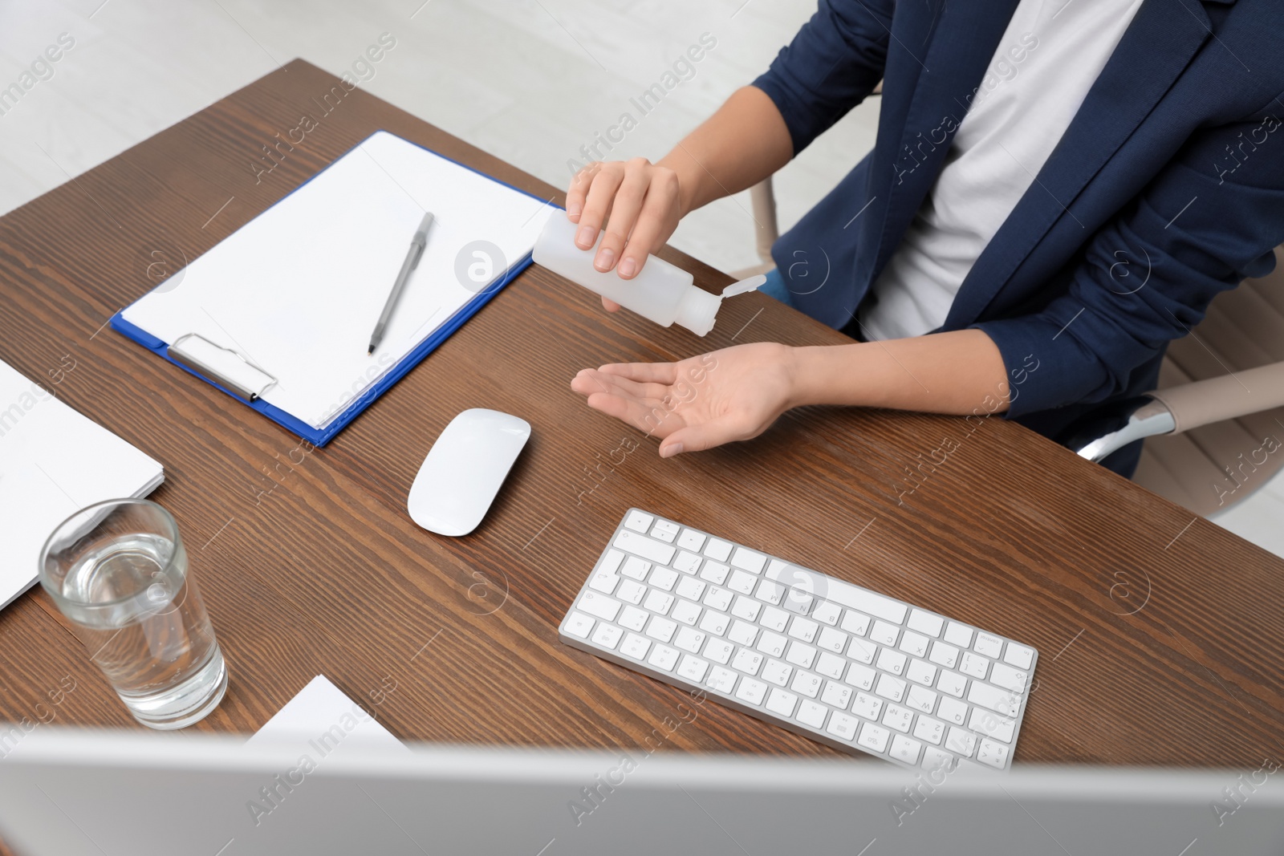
**Question:** Actual length of the glass of water at (138, 610), please. Give it in mm.
**Answer:** Roughly 122mm.

**Question:** Ignore everything else; how wide is the glass of water at (138, 610)? Give it in mm.
**Answer:** 65mm, roughly.

**Question:** What's the real length of the white keyboard at (802, 647), longest dimension? Give it in mm.
**Answer:** 256mm, roughly.

**Question:** Before I do anything, I need to know how wide the white plastic bottle at (642, 290) is. Give it in mm.
**Answer:** My estimate is 37mm.

**Question:** What distance separates the blue clipboard at (384, 381) from the camera? Give it in mm.
**Answer:** Roughly 729mm from the viewpoint.

**Question:** How far are the glass of water at (138, 610) and the white plastic bottle at (642, 290) from each other? Give it in mm.
**Answer:** About 368mm, straight-line.

**Question:** What's the white computer mouse at (465, 470)'s width? Give it in mm.
**Answer:** 49mm wide.

